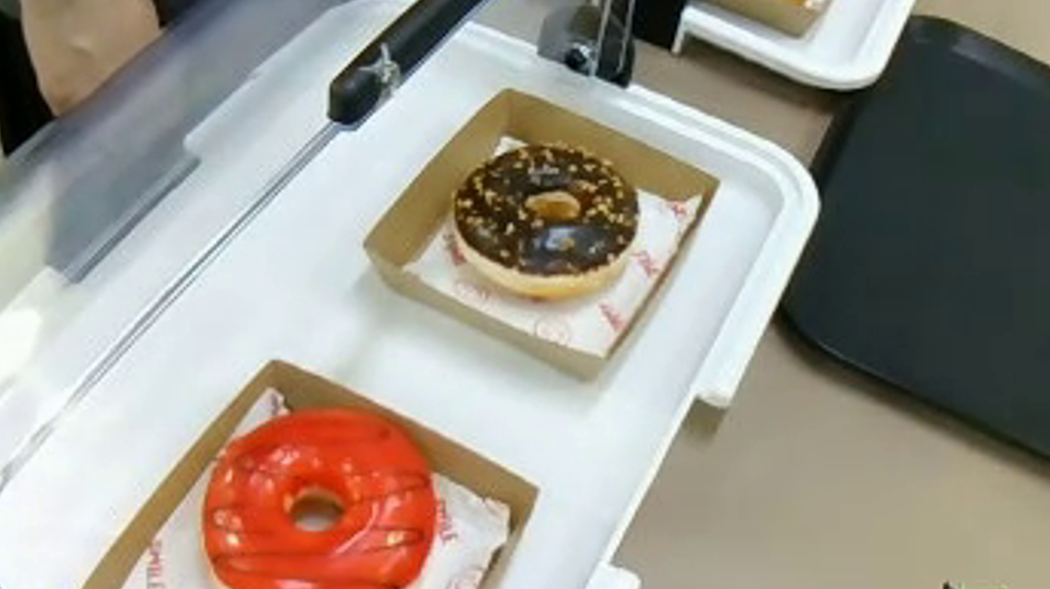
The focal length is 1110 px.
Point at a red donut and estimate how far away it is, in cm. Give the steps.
Position in the image: (346, 468)
Endpoints: (202, 517), (438, 517)
Span in the image = 438 - 202 = 236 px
Physical span: about 9.3 cm
Distance = focal length * physical span / span in the image = 1110 * 9.3 / 236 = 43.7 cm
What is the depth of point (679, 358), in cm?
52.8
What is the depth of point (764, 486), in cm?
49.7
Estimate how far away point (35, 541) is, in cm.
42.2
